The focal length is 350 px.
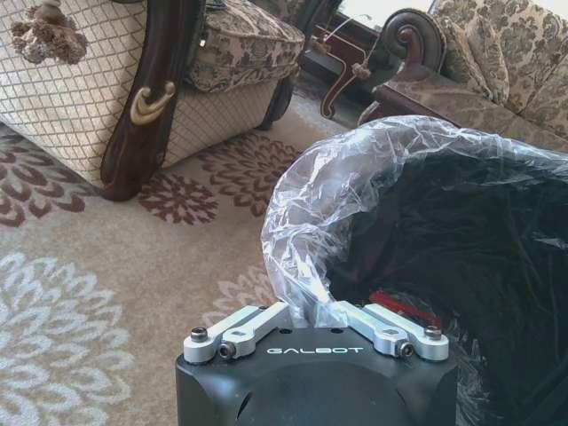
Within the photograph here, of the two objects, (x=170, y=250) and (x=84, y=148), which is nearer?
(x=84, y=148)

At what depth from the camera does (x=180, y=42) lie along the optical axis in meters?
0.693

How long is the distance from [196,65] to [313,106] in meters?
1.374

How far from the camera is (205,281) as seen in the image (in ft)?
2.540

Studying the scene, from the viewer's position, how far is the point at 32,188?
0.773 meters

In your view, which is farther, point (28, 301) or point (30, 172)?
point (30, 172)

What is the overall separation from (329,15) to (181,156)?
843mm

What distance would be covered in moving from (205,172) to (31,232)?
508 millimetres

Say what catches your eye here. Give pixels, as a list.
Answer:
- liner (354, 178)

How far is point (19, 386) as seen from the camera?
49.9 cm

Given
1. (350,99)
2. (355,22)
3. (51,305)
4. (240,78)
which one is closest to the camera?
(51,305)

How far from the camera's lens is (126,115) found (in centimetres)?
70.2

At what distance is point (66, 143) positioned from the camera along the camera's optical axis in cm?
72.6

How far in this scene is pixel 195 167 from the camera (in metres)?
1.094

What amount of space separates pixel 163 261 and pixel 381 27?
1.548 m

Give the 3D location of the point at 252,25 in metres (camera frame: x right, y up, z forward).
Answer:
(-0.085, 0.491, 0.880)

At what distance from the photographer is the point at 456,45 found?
5.279 feet

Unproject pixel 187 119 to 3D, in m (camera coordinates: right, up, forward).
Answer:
(-0.255, 0.258, 0.906)
